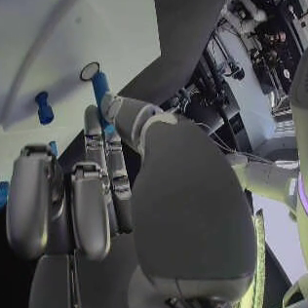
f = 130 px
Query: The spot at pixel (77, 125) or the spot at pixel (139, 40): which one is nearer the camera?
Result: The spot at pixel (139, 40), it seems.
Query: Length of the straight line joining the spot at pixel (84, 81) and the spot at pixel (178, 67)? Answer in centimetres. A rough figure will do.
Result: Somewhere around 27 centimetres.
Query: Order the spot at pixel (250, 170) and the spot at pixel (71, 58) by distance to the camera: which is closest?
Result: That would be the spot at pixel (71, 58).
Query: Need depth of the spot at pixel (84, 81) from the camera. Answer in centimetres. A rough figure will do.
Result: Around 12 centimetres.
Query: What's the depth to the spot at pixel (162, 76)? Answer in centimetres. A rough figure will do.
Result: Close to 30 centimetres.
Query: Where along the depth axis is the spot at pixel (178, 67), counting from the camera? Answer in centimetres. A rough figure will do.
Result: 32 centimetres, roughly.
Query: Between the spot at pixel (162, 76) and the spot at pixel (139, 40), what's the distance? Answer in centimetres. A rough figure will do.
Result: roughly 18 centimetres
